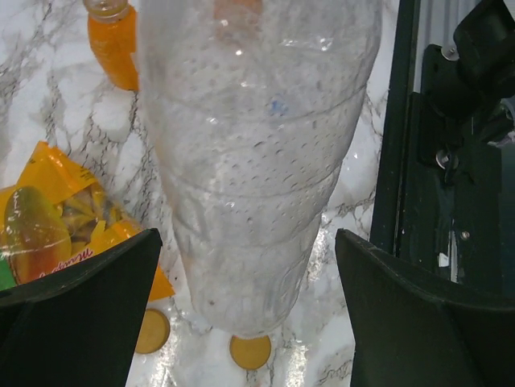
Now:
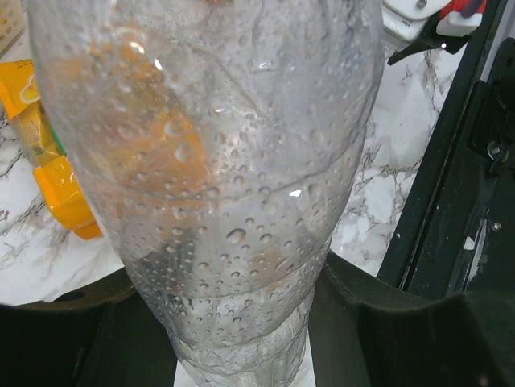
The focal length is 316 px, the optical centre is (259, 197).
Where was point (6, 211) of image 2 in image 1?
out of view
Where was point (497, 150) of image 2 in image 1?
[446, 159]
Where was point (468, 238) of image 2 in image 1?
[441, 254]
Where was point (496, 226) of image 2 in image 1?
[465, 235]
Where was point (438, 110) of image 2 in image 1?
[380, 134]
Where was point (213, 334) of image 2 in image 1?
moved
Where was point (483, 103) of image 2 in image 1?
[421, 114]
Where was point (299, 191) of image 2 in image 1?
moved
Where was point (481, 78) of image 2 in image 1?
[414, 90]
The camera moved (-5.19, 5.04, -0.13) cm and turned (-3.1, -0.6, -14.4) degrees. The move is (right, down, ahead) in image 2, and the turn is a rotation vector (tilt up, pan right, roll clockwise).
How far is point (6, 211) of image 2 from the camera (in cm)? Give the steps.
In image 1: out of view, so can't triangulate
Depth ≈ 29.0 cm
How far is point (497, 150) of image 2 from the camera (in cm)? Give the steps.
In image 1: (446, 159)
Lens distortion: small
Corrected for the turn = (446, 159) rotated by (3.1, 0.6, 14.4) degrees = (457, 190)
Parallax in x = 457 − 497 = -40 px
Pixels from centre = 457 − 259 = 198 px
Depth = (focal length × move right − pixels from centre × move ahead) ÷ parallax = (316 × (-5.19) − 198 × (-0.13)) ÷ (-40) = (-1640.04 − (-25.74)) ÷ (-40) = -1614.3 ÷ (-40) = 40.4 cm
